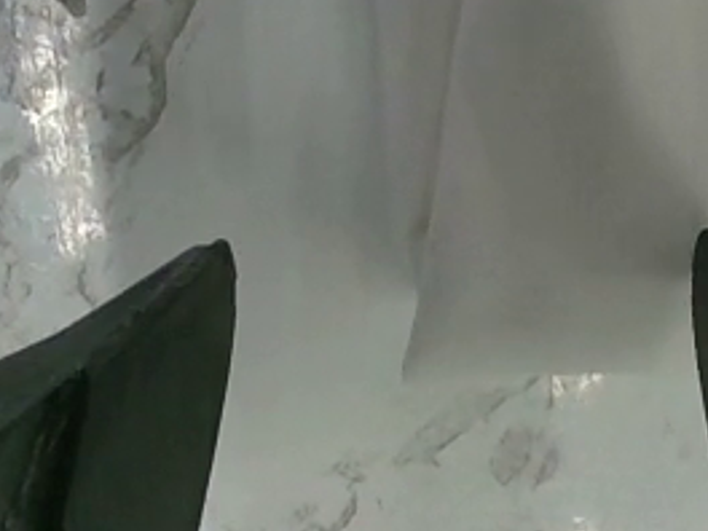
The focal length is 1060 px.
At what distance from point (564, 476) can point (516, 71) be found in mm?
77

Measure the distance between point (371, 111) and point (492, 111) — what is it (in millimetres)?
19

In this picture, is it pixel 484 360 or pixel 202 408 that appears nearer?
pixel 202 408

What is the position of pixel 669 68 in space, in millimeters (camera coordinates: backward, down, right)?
(-155, -30, 48)

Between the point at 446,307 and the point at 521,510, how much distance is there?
0.04 m

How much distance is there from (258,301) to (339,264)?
1.4 centimetres

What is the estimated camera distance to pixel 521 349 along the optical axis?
179 millimetres

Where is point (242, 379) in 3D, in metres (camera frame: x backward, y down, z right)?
(-0.179, 0.018, -0.018)

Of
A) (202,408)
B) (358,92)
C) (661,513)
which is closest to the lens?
(202,408)

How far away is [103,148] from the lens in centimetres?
16.2

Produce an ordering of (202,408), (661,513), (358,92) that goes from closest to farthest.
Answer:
(202,408)
(358,92)
(661,513)

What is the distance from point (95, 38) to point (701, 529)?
0.460 feet

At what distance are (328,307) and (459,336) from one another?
0.074ft

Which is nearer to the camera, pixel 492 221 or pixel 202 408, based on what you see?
pixel 202 408

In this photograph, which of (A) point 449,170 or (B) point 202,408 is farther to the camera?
(A) point 449,170

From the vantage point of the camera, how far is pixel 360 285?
0.570 feet

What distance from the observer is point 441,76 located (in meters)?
0.16

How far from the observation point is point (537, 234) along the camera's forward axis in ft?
0.55

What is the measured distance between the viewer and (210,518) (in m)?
0.19

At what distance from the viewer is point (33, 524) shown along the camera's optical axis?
0.09 meters

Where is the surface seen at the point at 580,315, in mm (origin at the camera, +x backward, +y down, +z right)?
(-175, 8, 38)

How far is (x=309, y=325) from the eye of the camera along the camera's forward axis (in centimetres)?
17.6

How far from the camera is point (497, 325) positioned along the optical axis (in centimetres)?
17.6
